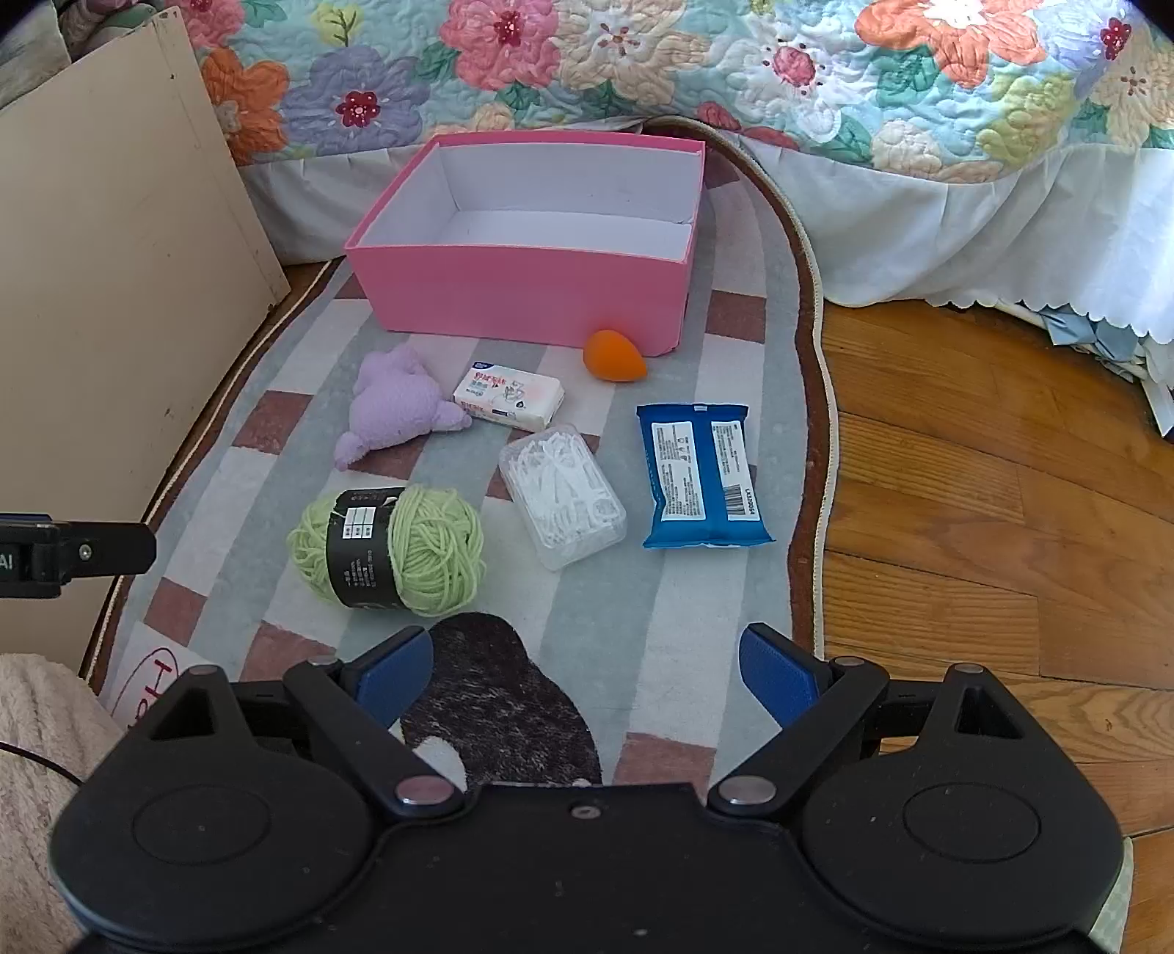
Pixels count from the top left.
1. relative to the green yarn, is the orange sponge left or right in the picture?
Right
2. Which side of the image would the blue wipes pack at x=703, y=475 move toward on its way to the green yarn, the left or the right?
Left
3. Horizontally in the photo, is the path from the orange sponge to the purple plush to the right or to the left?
Left
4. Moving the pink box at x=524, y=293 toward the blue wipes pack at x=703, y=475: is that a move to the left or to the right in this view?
Right
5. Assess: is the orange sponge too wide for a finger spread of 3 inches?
No
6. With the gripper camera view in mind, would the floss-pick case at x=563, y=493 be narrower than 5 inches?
Yes
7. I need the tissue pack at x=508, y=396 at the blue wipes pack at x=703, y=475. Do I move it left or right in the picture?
Right
